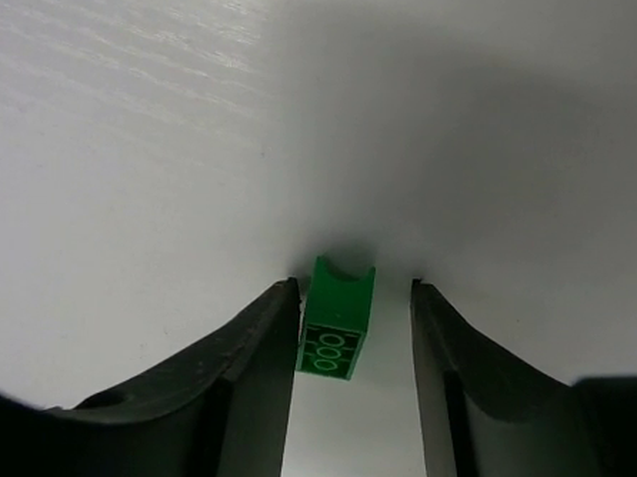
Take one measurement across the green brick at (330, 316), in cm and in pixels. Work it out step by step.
Physical size ≈ 1.5 cm
Endpoints: (304, 312), (367, 324)
Size in pixels = sqrt((367 - 304)^2 + (324 - 312)^2) = 64 px
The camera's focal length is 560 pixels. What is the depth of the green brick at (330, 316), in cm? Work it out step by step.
Depth = focal length * physical size / size in pixels = 560 * 1.5 / 64 = 13.1 cm
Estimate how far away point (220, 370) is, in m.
0.088
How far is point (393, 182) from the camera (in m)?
0.132
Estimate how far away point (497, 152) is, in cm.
12.7
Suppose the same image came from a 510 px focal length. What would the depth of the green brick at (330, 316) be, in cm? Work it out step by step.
Depth = focal length * physical size / size in pixels = 510 * 1.5 / 64 = 12.0 cm
